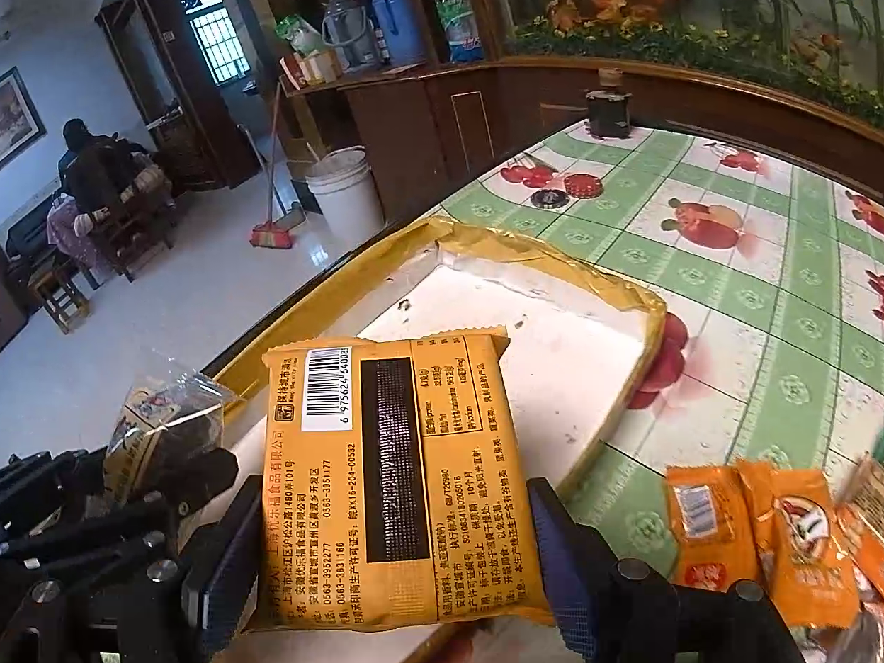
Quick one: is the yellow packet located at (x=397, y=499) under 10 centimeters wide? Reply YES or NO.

YES

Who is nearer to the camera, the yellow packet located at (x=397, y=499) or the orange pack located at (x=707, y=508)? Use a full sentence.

Of the yellow packet located at (x=397, y=499) and the orange pack located at (x=707, y=508), the shallower in depth is the yellow packet.

